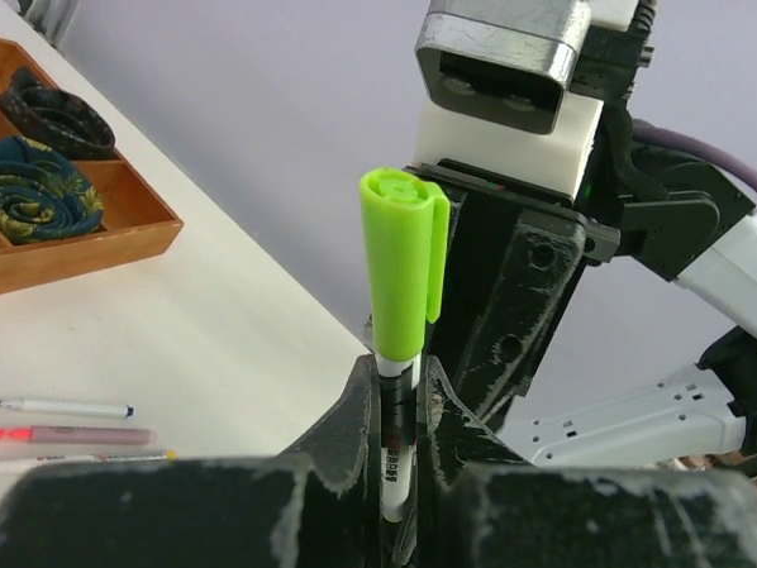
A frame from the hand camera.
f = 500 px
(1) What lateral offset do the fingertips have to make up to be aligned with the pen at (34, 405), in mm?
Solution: left by 251 mm
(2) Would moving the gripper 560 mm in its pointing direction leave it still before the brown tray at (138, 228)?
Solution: no
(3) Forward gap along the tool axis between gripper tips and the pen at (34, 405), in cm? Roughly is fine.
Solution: about 8 cm
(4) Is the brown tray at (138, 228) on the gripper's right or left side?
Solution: left
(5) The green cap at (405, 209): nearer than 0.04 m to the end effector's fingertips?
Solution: no
